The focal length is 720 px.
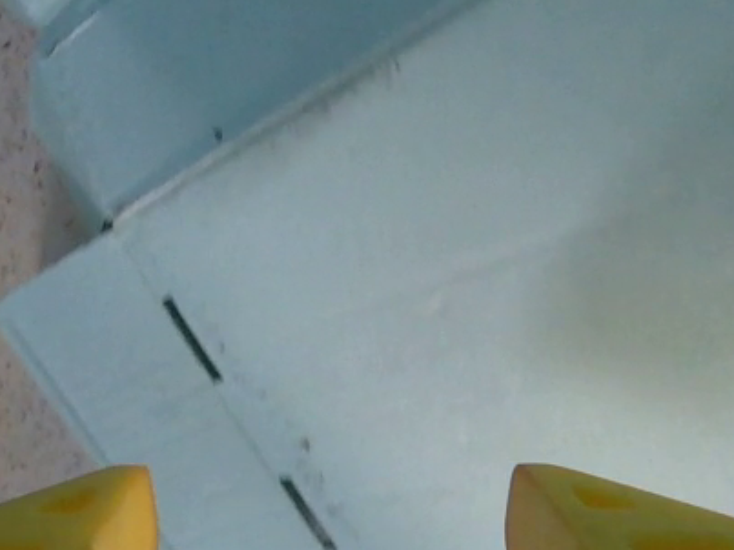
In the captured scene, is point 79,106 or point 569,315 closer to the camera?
point 569,315

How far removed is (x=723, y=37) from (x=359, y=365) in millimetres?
74

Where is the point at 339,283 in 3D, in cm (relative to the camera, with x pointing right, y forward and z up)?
(-0.5, 11.8, -0.1)

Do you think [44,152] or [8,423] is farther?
[8,423]

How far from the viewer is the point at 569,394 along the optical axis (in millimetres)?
108

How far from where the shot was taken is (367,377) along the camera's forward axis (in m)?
0.12

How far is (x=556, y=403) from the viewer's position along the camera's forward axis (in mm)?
110

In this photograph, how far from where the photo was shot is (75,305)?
0.15m

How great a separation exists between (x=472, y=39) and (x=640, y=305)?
0.04 meters

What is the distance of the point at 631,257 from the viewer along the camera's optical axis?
0.09 m

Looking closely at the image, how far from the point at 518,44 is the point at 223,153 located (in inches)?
2.06

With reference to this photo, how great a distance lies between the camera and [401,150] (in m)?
0.10

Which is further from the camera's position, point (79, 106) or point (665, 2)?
point (79, 106)

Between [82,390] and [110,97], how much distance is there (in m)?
0.07

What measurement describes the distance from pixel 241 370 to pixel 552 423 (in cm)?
6.0

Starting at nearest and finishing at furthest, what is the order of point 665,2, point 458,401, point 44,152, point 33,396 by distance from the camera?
point 665,2, point 458,401, point 44,152, point 33,396

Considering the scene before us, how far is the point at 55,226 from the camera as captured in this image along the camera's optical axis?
0.616ft

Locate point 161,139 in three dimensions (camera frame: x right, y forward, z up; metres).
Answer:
(-0.036, 0.123, 0.024)

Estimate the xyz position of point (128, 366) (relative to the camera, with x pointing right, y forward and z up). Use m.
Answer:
(-0.051, 0.150, -0.020)

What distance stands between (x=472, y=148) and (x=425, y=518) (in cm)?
7.3

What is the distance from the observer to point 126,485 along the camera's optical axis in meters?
0.08

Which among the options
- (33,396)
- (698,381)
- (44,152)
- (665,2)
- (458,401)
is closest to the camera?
(665,2)

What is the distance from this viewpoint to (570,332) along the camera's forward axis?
4.06 inches
